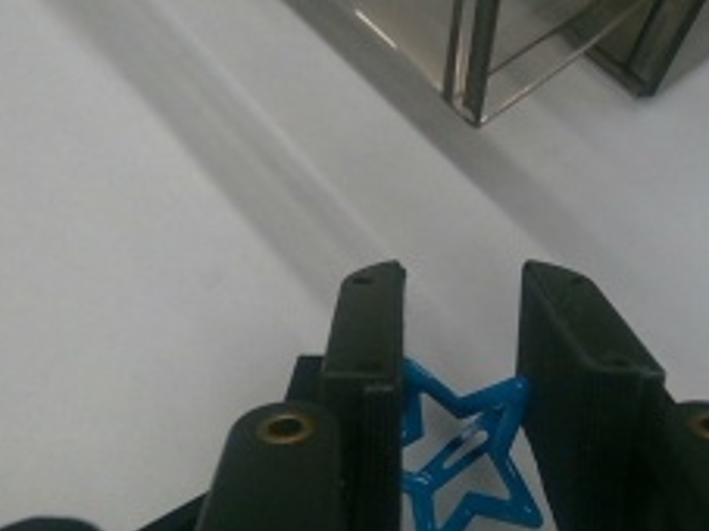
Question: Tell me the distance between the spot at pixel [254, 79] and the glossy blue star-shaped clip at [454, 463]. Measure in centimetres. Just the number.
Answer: 10.4

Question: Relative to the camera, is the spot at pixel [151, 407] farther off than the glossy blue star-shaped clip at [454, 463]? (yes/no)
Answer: Yes.

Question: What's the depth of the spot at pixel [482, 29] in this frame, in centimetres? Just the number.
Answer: 9.4

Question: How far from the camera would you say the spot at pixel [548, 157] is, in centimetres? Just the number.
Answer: 15.1

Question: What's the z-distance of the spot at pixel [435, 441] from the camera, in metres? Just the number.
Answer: 0.099

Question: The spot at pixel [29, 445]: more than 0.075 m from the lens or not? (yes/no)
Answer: Yes.

